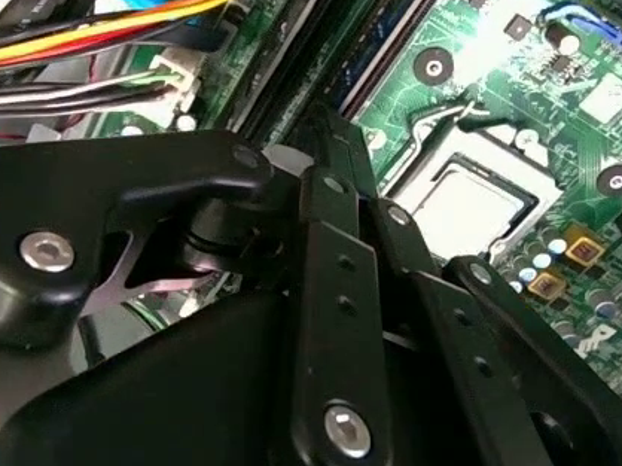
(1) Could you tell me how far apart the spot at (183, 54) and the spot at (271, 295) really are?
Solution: 3.6 in
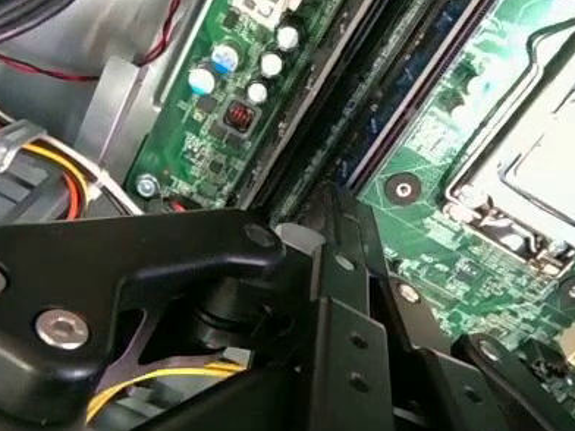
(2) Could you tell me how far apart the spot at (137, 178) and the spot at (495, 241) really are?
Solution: 4.8 in
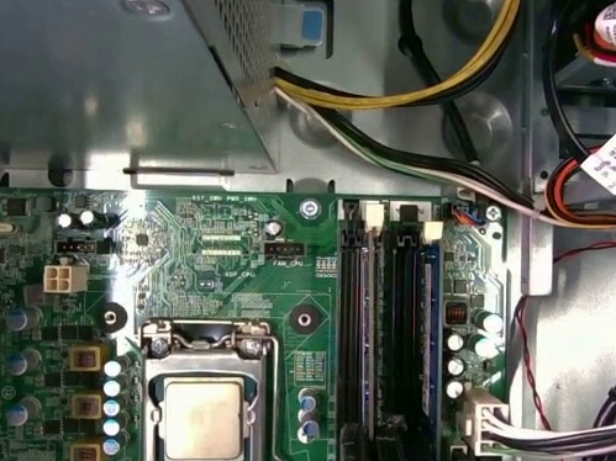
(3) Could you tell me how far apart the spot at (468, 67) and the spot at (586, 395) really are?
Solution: 6.0 in
